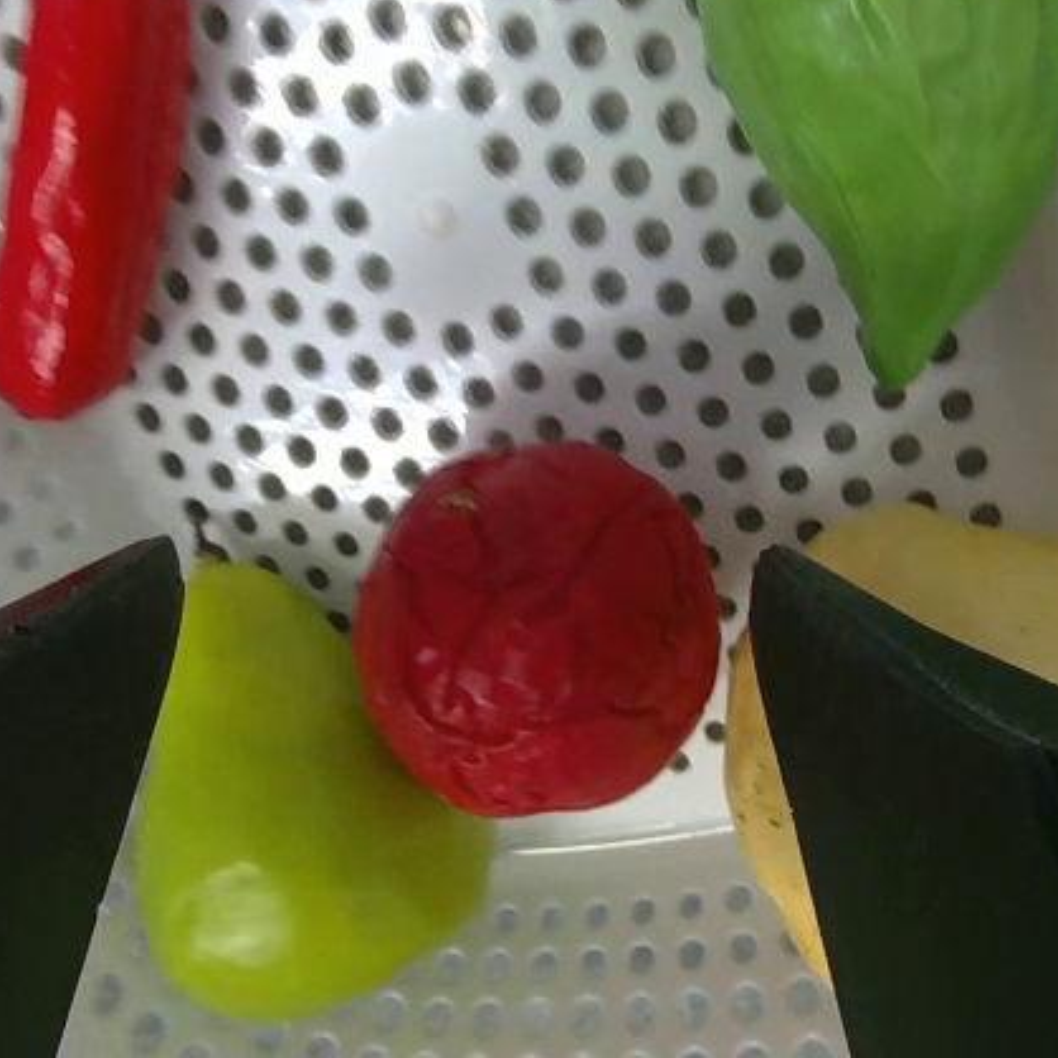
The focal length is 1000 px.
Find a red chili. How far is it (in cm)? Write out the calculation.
Position in the image: (82, 125)
Edge pixels: (13, 119), (183, 141)
Span in pixels = √((183 - 13)² + (141 - 119)²) = 171 px
Real span ≈ 2.9 cm
Distance from the camera = focal length × real span / span in pixels = 1000 × 2.9 / 171 = 17.0 cm
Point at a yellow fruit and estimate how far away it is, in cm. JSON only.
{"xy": [1044, 603], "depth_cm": 14.5}
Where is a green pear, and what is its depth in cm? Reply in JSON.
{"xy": [284, 816], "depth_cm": 17.5}
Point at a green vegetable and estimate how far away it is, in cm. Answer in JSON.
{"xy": [889, 69], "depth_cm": 12.7}
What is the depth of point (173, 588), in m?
0.151
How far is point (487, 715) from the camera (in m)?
0.153
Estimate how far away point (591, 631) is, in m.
0.150
